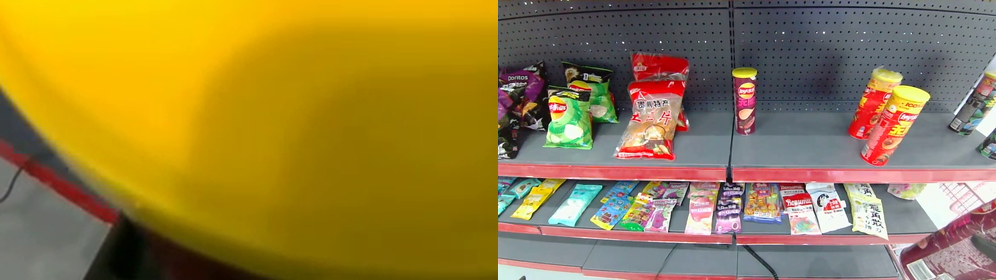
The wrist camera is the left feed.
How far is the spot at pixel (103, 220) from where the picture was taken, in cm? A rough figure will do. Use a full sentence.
Measured from the camera, the spot at pixel (103, 220) is 126 centimeters away.
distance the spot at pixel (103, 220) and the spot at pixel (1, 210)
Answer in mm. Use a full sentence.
In the real scene, the spot at pixel (103, 220) and the spot at pixel (1, 210) are separated by 251 millimeters, point to point.
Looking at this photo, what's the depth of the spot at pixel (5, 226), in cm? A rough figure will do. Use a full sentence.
The spot at pixel (5, 226) lies at roughly 129 centimeters from the camera.
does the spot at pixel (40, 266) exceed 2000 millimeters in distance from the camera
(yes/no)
no
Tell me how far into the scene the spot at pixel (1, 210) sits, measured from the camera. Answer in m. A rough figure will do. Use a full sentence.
From the lens, the spot at pixel (1, 210) is about 1.31 meters away.
